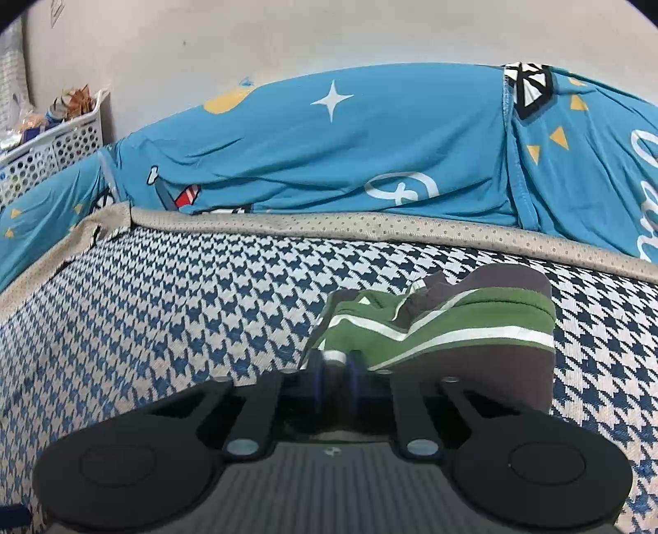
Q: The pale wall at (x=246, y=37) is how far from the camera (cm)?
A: About 33.4 centimetres.
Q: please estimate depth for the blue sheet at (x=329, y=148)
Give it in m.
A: About 0.301 metres.
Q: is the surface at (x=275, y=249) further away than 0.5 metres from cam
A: No.
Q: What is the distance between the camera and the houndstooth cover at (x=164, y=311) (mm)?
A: About 255 millimetres.
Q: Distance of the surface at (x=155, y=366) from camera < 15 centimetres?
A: No.
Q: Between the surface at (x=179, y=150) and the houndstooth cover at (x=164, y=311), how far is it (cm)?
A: About 28.7 centimetres.
